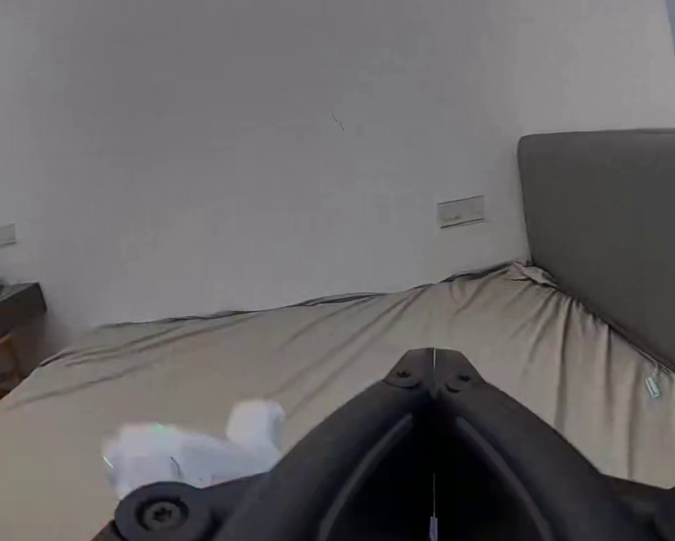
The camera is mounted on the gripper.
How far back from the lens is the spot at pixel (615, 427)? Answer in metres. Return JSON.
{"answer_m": 0.551}
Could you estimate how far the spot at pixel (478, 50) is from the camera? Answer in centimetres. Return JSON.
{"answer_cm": 119.8}
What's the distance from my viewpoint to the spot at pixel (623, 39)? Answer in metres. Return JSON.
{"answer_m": 0.575}
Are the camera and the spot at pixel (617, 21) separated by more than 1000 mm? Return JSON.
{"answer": false}
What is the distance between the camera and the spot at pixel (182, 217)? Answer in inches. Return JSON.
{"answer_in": 58.7}
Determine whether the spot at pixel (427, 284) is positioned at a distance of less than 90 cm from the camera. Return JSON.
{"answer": false}
